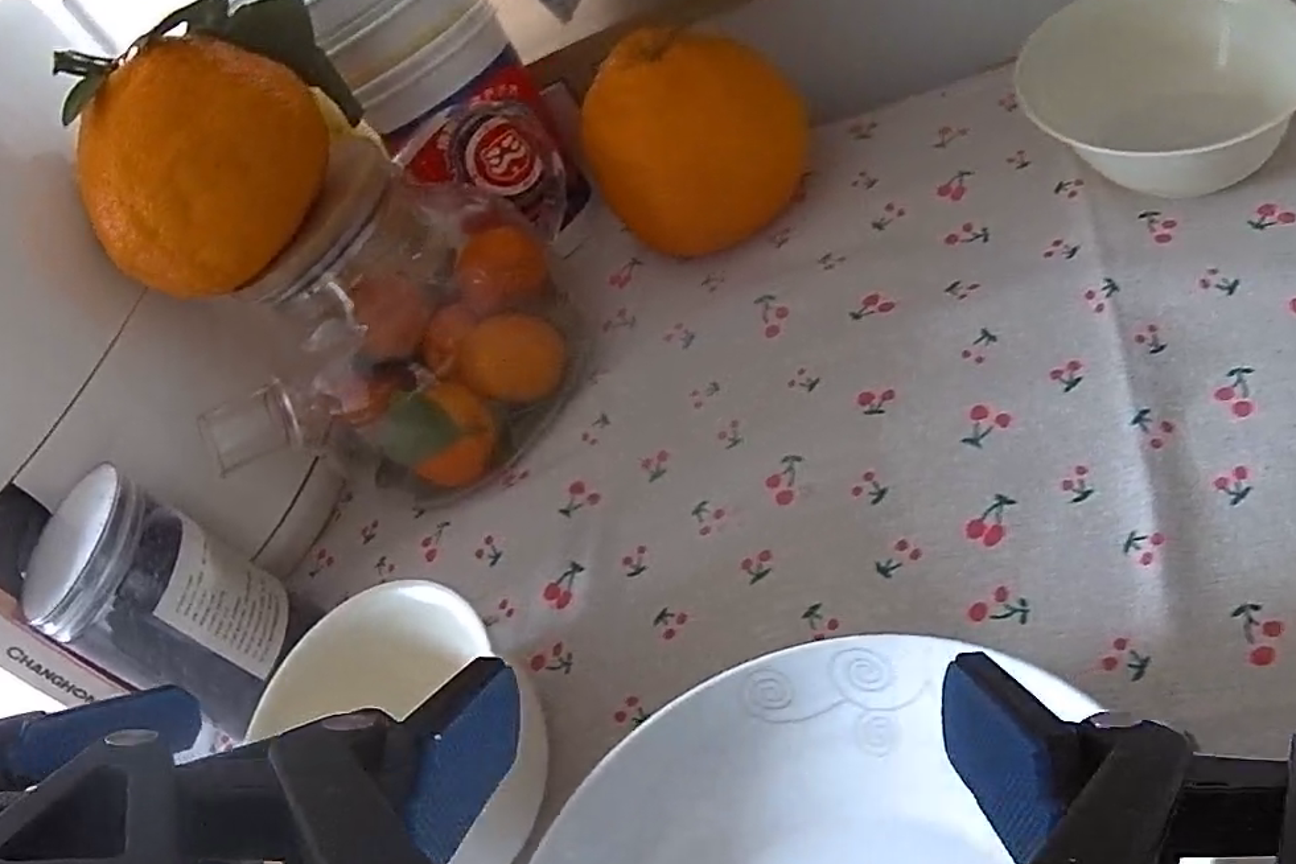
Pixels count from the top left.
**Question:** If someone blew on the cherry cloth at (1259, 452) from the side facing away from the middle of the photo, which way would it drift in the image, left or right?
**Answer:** left

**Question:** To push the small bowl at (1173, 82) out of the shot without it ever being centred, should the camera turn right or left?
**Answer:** left

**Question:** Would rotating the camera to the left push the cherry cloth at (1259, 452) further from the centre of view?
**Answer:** yes

